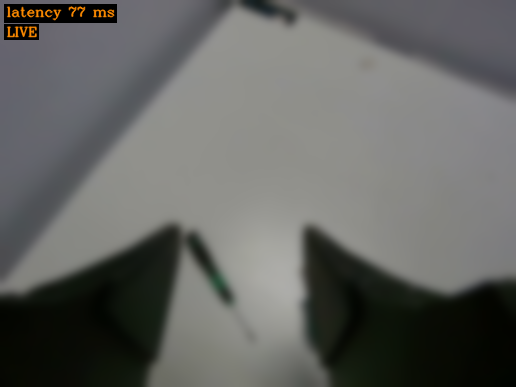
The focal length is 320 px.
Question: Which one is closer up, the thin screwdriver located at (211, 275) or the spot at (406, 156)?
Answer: Between the thin screwdriver located at (211, 275) and the spot at (406, 156), the one closer to the camera is the thin screwdriver located at (211, 275).

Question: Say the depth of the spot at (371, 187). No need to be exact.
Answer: Relative to the camera, the spot at (371, 187) sits at a depth of 45 cm.

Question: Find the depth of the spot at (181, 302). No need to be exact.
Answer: The photo places the spot at (181, 302) at a depth of 37 cm.

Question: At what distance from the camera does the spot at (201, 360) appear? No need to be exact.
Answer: In camera coordinates, the spot at (201, 360) has a depth of 35 cm.

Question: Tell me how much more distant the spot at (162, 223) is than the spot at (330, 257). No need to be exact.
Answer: The spot at (162, 223) is more remote from the camera than the spot at (330, 257) by 31 cm.

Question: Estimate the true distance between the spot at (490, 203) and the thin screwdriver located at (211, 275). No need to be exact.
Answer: The direct distance between the spot at (490, 203) and the thin screwdriver located at (211, 275) works out to 40 cm.

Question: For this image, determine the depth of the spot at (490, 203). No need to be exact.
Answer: From the viewpoint of this photo, the spot at (490, 203) is 45 cm away.

